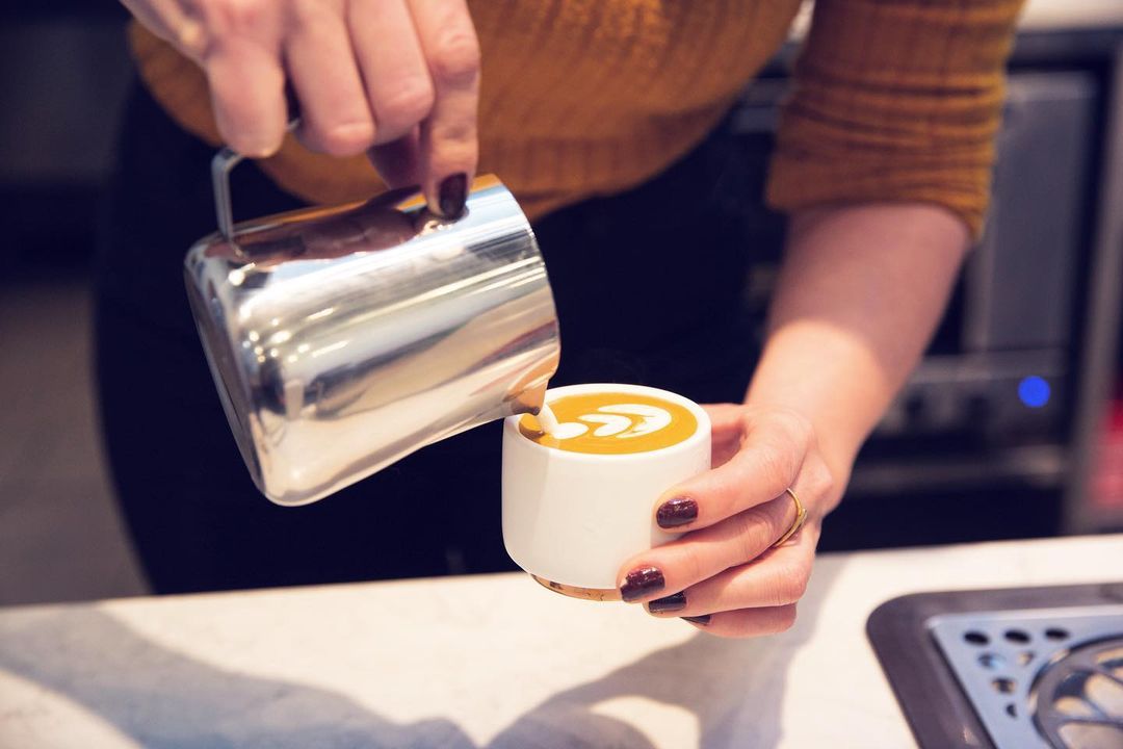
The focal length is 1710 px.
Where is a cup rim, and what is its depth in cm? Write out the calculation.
Location: (618, 456)
Edges: (503, 424), (707, 420)
Size in the image = √((707 - 503)² + (424 - 420)²) = 204 px
Actual size ≈ 7.6 cm
Depth = focal length · actual size / size in the image = 1710 · 7.6 / 204 = 63.7 cm
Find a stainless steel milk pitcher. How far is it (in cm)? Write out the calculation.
Location: (367, 331)
Edges: (209, 362), (552, 298)
Size in the image = √((552 - 209)² + (362 - 298)²) = 349 px
Actual size ≈ 11.5 cm
Depth = focal length · actual size / size in the image = 1710 · 11.5 / 349 = 56.3 cm
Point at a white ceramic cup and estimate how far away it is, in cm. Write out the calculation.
Location: (591, 499)
Edges: (513, 559), (705, 412)
Size in the image = √((705 - 513)² + (559 - 412)²) = 242 px
Actual size ≈ 8.6 cm
Depth = focal length · actual size / size in the image = 1710 · 8.6 / 242 = 60.8 cm
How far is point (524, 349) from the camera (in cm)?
58.5
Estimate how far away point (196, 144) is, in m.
0.836
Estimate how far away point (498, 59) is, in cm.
76.8
